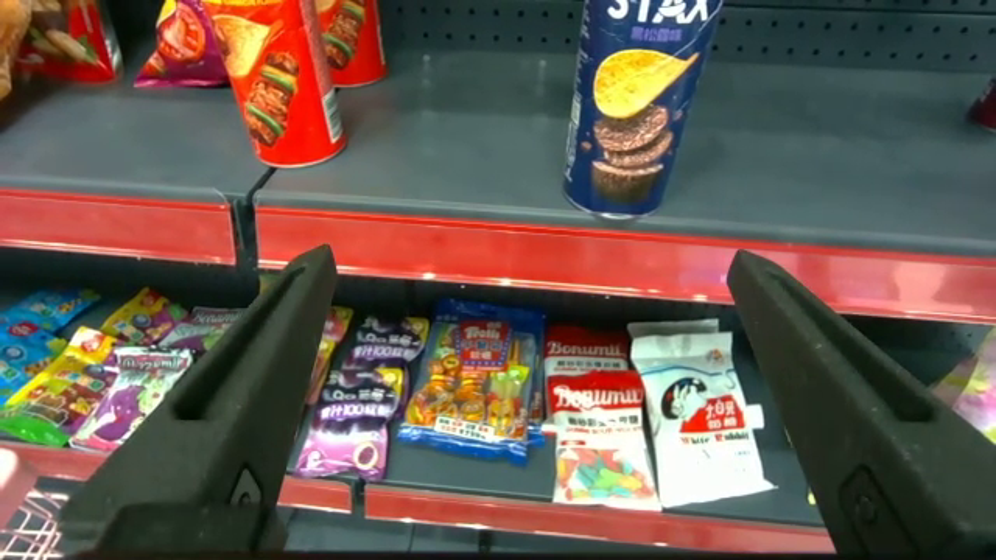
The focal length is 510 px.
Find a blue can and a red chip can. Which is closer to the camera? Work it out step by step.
Blue can: pixel (645, 41), depth: about 24.7 cm
Red chip can: pixel (347, 33), depth: about 43.3 cm
Depths: 24.7 < 43.3
Closer to the camera: blue can
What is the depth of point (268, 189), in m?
0.336
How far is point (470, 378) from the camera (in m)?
0.673
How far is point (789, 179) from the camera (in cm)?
35.6
